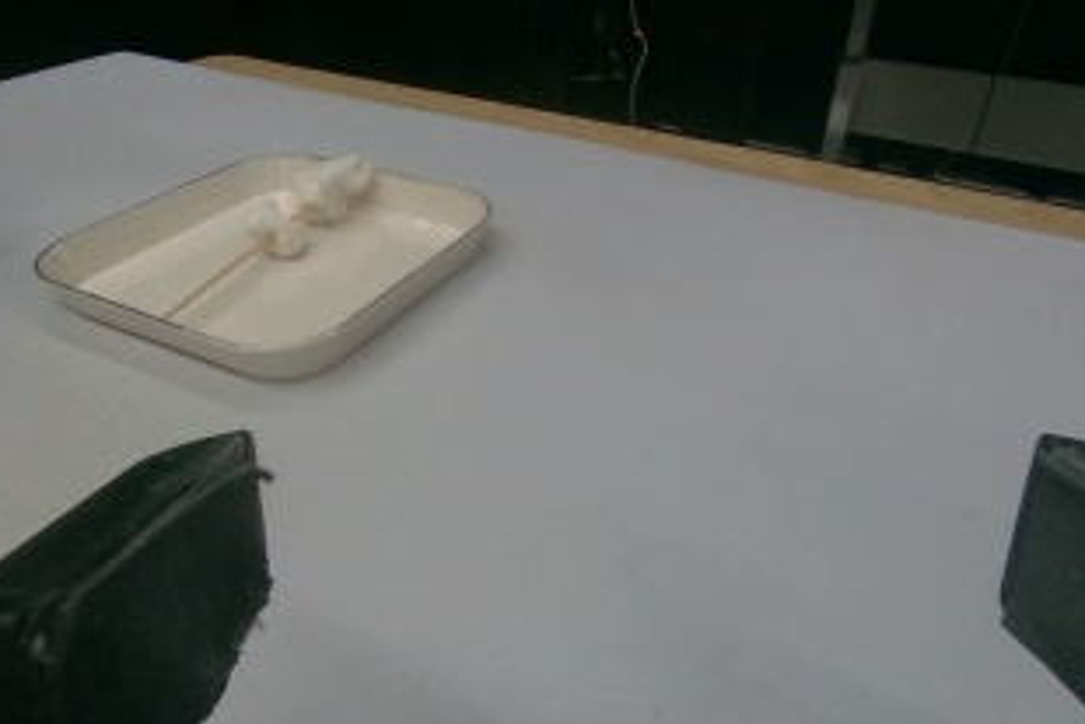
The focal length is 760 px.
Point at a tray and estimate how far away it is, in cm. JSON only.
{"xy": [285, 313], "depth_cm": 30.5}
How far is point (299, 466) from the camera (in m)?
0.238
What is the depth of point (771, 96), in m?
1.689
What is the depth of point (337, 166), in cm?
37.8
